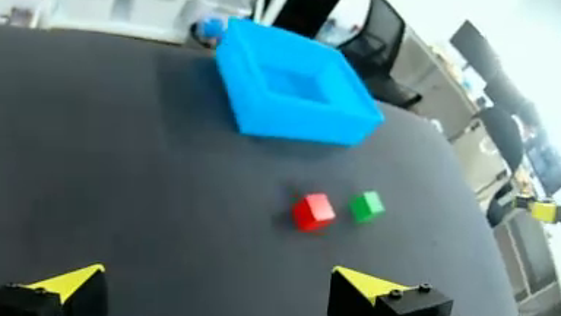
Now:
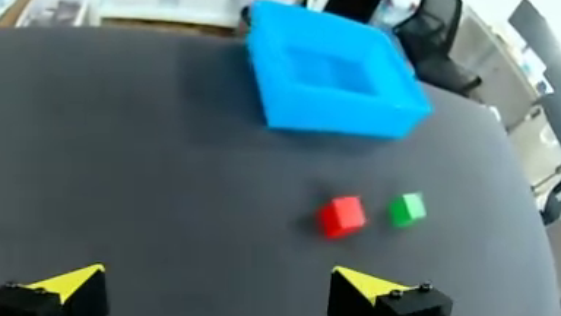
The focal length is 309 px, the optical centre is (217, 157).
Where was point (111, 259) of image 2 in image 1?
[104, 258]
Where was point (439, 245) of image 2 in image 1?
[397, 239]
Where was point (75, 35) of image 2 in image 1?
[47, 39]
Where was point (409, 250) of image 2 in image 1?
[376, 242]
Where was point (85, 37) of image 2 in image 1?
[58, 40]
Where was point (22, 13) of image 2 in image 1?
out of view
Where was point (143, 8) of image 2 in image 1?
[94, 20]
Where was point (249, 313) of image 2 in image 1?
[240, 304]
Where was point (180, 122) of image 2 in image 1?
[158, 125]
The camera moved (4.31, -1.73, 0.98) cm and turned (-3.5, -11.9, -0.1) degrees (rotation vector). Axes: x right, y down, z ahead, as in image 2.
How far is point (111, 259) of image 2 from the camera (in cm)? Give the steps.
In image 1: (104, 258)
Lens distortion: too large to triangulate
Depth by eye ≈ 22.2 cm
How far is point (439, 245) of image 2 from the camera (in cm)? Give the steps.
In image 1: (397, 239)
Lens distortion: too large to triangulate
Depth by eye ≈ 31.3 cm
